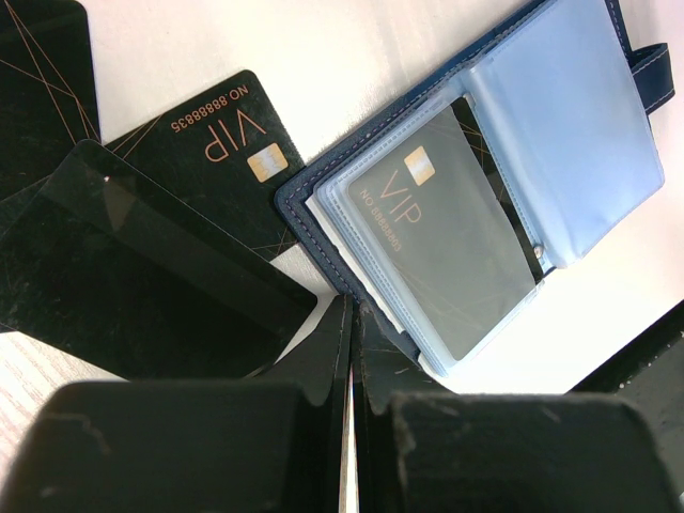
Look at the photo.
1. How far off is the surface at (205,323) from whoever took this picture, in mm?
~131 mm.
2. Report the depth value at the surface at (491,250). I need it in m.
~0.158 m.
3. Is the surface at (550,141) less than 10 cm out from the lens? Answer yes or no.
No.
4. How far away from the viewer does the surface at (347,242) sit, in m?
~0.137 m.
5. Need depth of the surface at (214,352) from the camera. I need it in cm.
~13.4 cm.
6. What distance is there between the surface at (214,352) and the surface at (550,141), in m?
~0.143 m.
